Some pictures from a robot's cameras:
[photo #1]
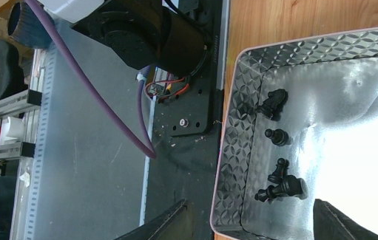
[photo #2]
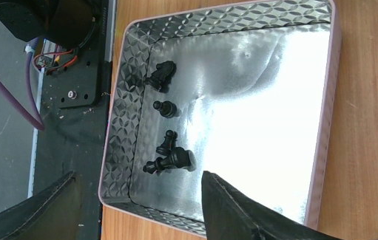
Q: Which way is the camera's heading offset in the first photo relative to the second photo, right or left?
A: left
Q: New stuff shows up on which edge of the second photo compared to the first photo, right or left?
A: right
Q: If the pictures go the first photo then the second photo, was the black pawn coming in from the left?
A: no
